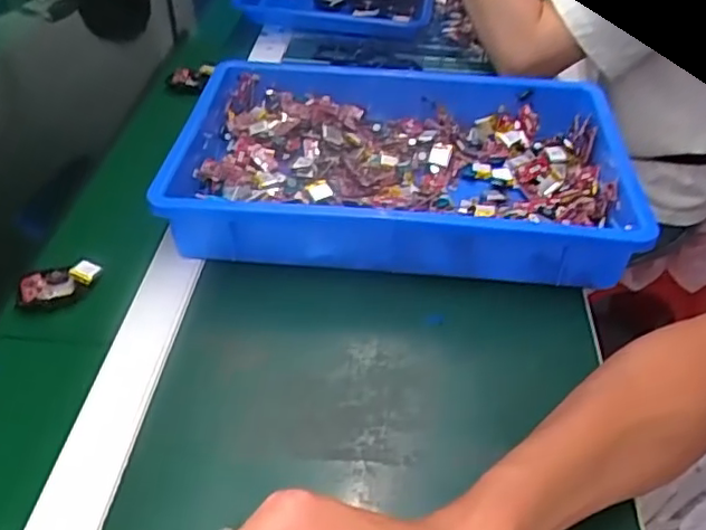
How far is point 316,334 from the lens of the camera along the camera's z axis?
50.4cm

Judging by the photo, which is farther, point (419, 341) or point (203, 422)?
point (419, 341)

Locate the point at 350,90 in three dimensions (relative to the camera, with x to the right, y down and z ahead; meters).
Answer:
(-0.003, -0.169, 0.671)

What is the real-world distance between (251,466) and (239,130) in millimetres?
352

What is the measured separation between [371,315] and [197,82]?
1.352ft

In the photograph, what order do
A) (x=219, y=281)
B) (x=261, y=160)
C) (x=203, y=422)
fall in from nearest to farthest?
(x=203, y=422)
(x=219, y=281)
(x=261, y=160)

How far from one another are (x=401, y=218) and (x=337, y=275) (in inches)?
3.15

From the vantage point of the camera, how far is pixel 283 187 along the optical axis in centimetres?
58.7

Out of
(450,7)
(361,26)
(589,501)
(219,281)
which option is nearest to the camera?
(589,501)

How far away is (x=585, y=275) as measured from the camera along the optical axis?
52.1 cm

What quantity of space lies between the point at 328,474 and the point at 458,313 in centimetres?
16.7

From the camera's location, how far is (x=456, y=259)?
0.528m

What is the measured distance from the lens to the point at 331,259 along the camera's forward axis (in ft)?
1.768

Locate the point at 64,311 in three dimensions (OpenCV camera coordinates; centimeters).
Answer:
(-21.2, 3.4, 51.1)

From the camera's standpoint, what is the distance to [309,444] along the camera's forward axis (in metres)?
0.424

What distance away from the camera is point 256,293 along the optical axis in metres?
0.534

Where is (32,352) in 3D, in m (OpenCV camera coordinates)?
(-0.225, 0.062, 0.488)

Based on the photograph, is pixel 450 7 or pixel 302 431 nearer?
pixel 302 431

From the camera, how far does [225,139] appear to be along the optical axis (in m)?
0.658

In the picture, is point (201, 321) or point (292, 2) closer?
point (201, 321)

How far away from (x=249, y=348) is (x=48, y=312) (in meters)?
0.155

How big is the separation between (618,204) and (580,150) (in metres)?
0.098

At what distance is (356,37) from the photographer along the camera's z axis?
847mm
